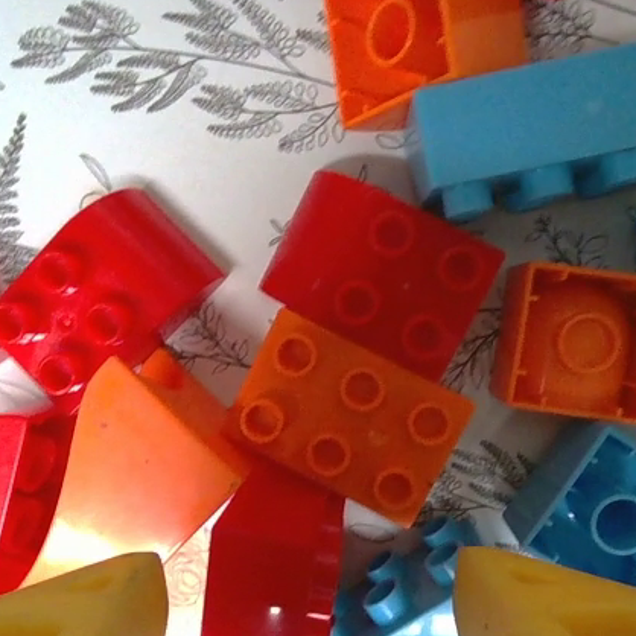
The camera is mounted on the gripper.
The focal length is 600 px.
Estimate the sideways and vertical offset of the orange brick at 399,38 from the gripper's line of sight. right 2.0 cm; up 7.9 cm
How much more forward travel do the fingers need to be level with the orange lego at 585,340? 4.7 cm
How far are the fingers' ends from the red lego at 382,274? 6.4 cm
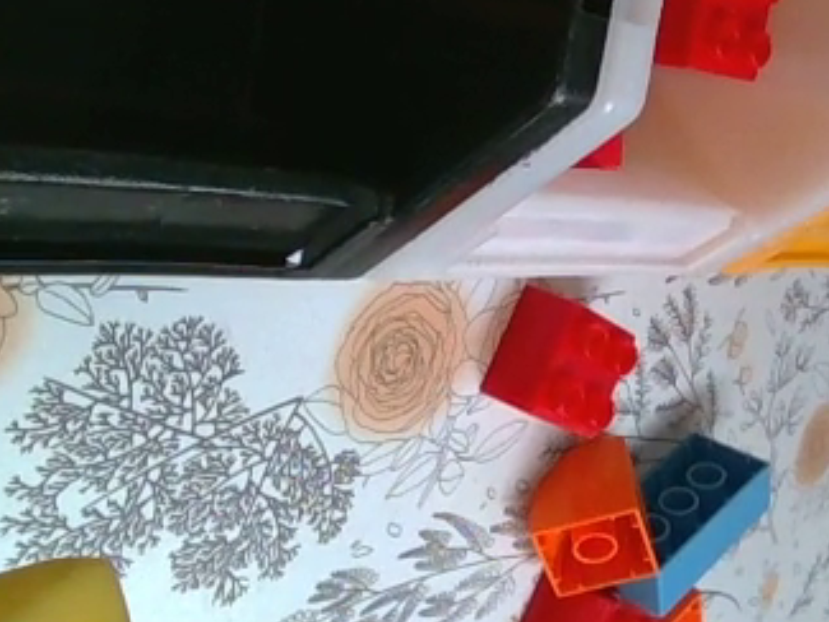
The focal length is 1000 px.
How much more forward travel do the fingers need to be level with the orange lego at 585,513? 14.9 cm
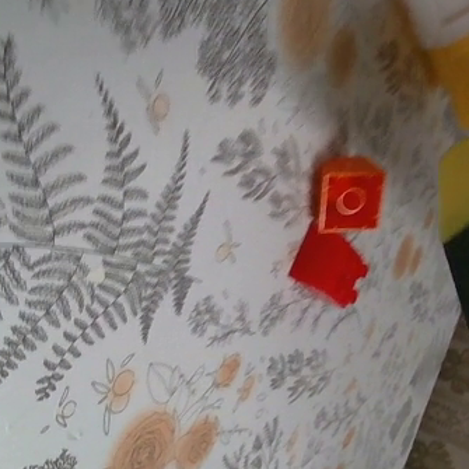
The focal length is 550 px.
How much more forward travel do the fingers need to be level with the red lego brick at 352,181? 19.4 cm
